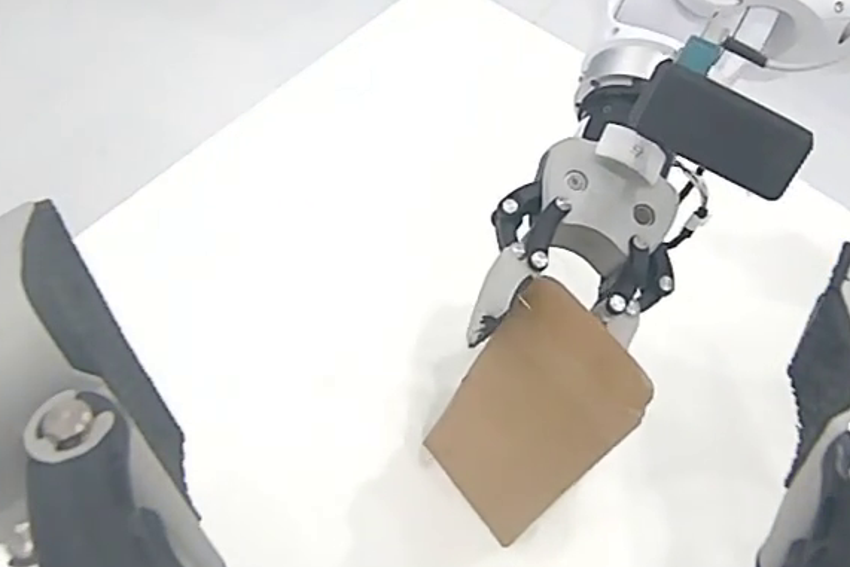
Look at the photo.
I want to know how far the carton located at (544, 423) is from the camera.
about 36.6cm
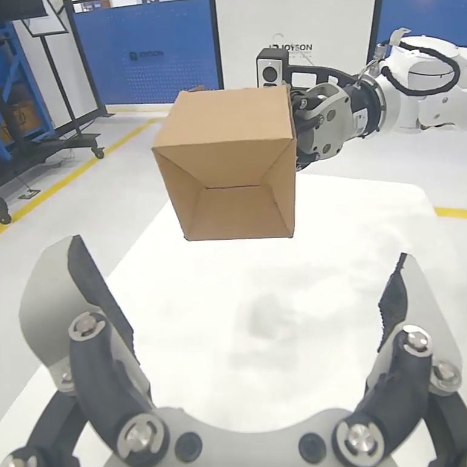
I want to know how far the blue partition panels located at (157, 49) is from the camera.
about 281.7cm
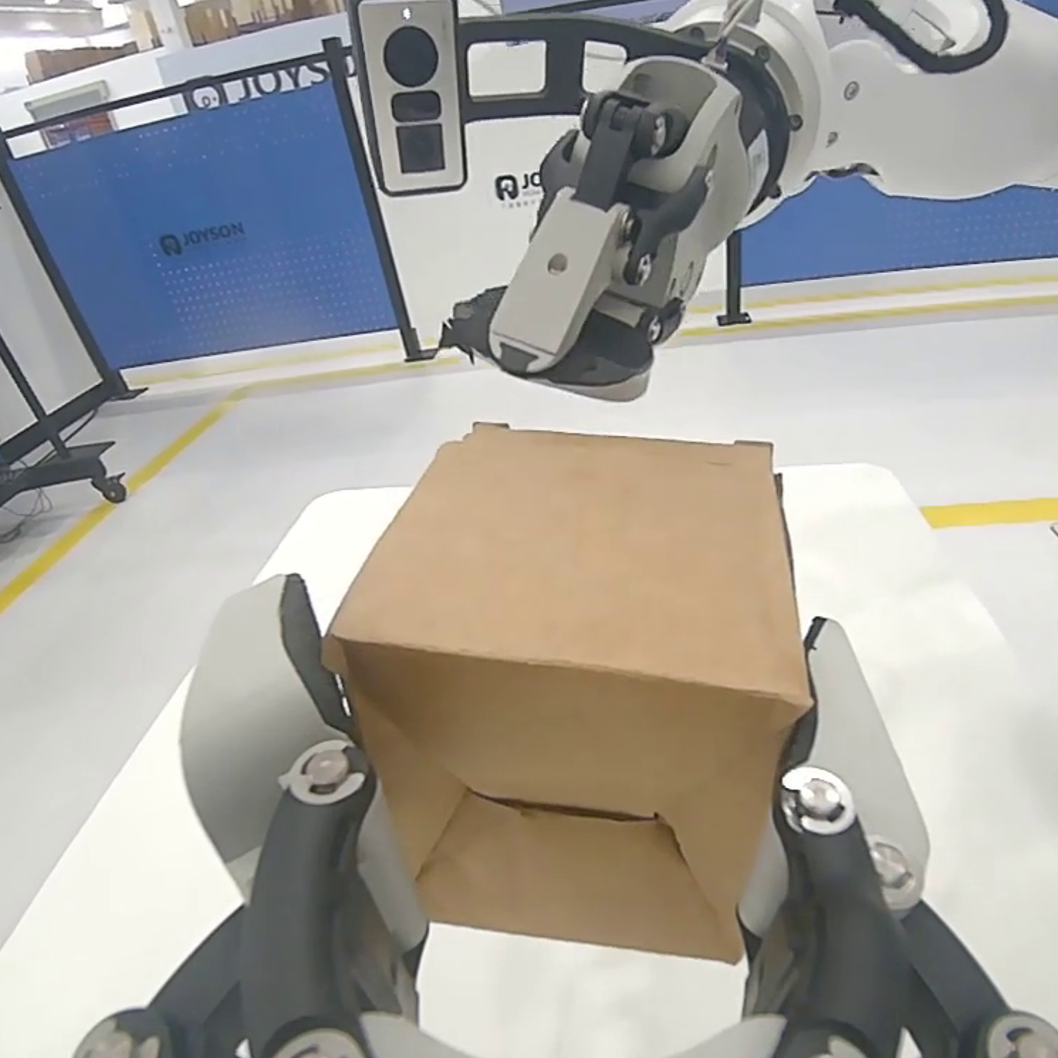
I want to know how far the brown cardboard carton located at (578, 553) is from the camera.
about 12.6cm
